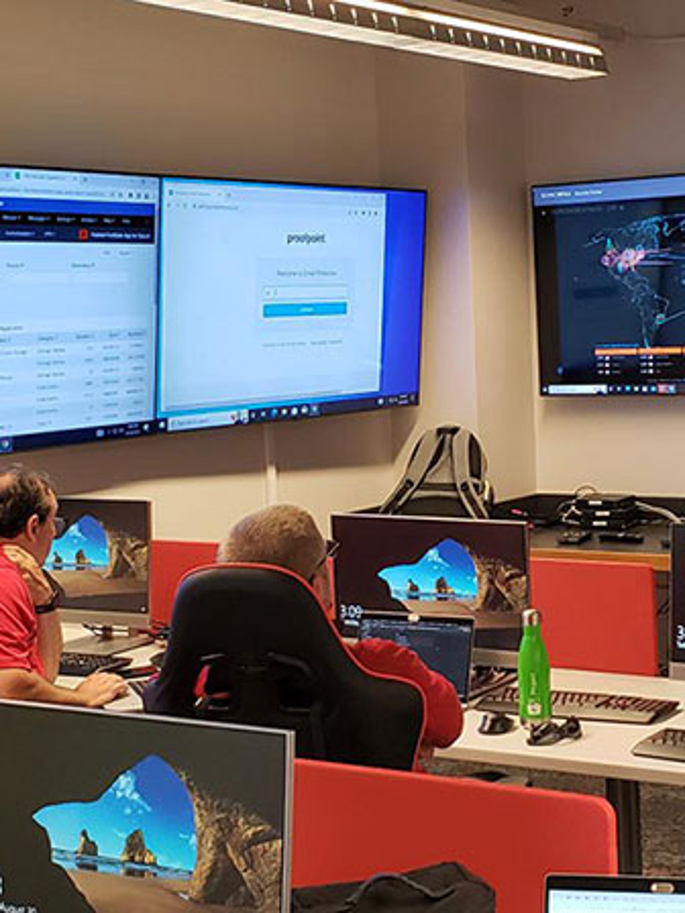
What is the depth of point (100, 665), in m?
4.672
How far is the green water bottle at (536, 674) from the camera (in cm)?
385.2
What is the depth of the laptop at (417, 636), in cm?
403.9
